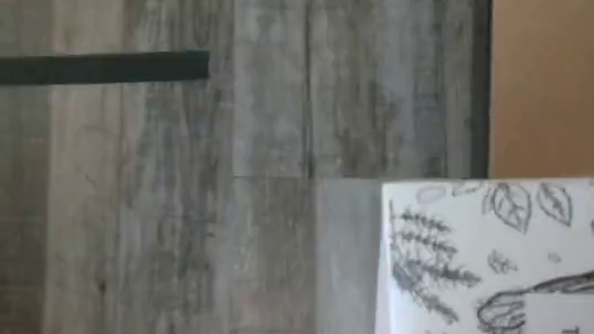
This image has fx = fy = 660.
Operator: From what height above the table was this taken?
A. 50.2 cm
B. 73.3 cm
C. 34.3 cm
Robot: C
